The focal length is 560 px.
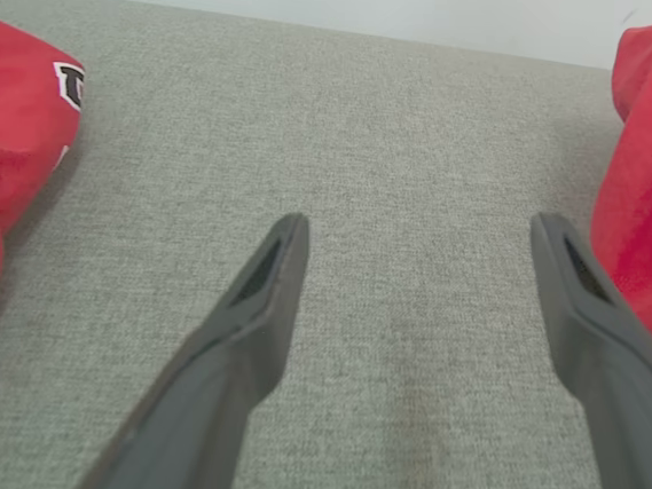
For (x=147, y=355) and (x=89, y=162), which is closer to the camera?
(x=147, y=355)

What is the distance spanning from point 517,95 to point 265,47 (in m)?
0.146

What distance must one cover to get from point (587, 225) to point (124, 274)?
0.168m

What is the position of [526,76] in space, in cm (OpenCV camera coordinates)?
(12.5, -10.6, 32.9)

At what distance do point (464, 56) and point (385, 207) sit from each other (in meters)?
0.190

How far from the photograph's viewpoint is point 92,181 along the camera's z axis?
0.209m

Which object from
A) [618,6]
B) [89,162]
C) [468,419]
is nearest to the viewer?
[468,419]

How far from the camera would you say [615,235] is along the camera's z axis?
167mm

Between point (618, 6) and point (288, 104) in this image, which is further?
point (618, 6)

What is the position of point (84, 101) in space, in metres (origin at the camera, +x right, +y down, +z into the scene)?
(-0.103, -0.062, 0.251)

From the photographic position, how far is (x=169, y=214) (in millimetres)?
199

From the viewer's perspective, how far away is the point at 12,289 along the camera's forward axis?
0.569 feet

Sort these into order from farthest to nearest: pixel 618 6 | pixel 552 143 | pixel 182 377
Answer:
pixel 618 6 > pixel 552 143 > pixel 182 377

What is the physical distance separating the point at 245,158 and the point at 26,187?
3.03 inches

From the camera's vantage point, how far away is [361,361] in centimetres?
16.2

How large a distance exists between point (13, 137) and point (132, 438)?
0.140m

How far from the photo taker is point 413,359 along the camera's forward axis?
16.3 centimetres

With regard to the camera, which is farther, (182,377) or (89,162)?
(89,162)

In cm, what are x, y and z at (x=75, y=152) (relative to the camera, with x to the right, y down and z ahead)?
(-9.4, -3.5, 22.2)

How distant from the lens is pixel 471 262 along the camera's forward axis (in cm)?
19.1

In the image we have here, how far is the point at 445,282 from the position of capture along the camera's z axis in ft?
0.601

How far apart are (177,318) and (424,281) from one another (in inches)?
3.04

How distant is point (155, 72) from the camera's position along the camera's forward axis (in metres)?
0.276
